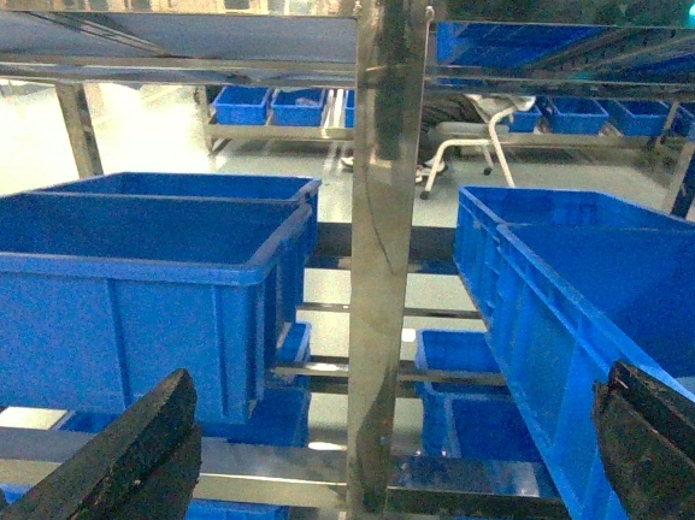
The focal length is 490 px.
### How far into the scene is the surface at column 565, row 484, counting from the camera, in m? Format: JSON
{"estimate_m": 0.392}

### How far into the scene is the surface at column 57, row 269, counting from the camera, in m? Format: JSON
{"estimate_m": 0.434}

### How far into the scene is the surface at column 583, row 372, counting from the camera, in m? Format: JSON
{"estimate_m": 0.378}

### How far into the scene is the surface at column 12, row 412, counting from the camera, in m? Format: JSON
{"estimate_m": 0.548}

